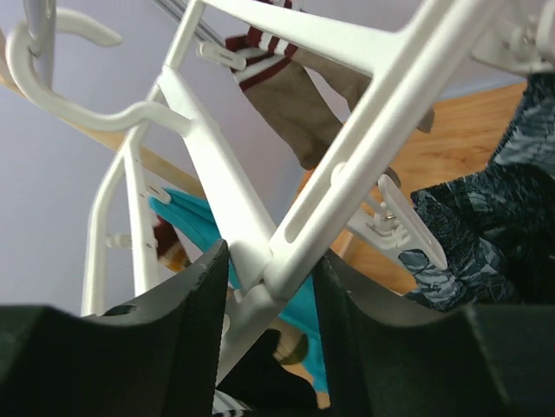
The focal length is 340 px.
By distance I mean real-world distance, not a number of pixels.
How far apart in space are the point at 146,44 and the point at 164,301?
2.589 ft

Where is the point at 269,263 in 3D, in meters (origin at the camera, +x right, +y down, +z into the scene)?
(-0.002, 0.022, 0.130)

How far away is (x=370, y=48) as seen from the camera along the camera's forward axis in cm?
11.3

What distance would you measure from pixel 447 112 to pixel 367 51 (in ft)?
2.118

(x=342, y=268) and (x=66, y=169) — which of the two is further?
(x=66, y=169)

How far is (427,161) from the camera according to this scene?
0.643 meters

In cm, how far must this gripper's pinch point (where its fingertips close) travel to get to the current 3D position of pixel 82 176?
62.3

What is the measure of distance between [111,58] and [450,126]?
0.693 m

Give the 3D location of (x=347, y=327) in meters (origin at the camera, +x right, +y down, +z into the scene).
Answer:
(0.015, 0.024, 0.068)

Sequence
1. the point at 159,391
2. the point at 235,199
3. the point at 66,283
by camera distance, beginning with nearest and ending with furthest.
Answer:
the point at 159,391 < the point at 235,199 < the point at 66,283

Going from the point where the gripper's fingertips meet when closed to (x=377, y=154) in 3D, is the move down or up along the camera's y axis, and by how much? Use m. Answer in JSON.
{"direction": "up", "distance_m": 0.037}

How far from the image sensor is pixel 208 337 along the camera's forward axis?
0.088m

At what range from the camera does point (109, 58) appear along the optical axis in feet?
2.243

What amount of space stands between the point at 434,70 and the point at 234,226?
97 mm

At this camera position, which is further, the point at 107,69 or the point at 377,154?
the point at 107,69

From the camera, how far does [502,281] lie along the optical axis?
0.731 ft

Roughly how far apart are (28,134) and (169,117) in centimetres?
54.2

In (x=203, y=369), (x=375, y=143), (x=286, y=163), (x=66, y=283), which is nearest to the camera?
(x=203, y=369)

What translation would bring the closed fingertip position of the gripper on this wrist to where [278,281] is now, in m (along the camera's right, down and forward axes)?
(0.003, 0.007, -0.025)

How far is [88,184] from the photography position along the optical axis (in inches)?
25.63

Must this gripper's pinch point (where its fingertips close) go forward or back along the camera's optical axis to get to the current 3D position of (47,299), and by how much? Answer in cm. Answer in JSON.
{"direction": "forward", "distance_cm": 46.0}

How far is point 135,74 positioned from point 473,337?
80.7cm

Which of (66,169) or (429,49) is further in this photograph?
(66,169)

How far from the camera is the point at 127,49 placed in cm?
70.5

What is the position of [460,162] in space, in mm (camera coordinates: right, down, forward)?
(331, -80, 590)

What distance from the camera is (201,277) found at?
9.9 centimetres

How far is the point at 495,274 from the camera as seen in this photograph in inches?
8.77
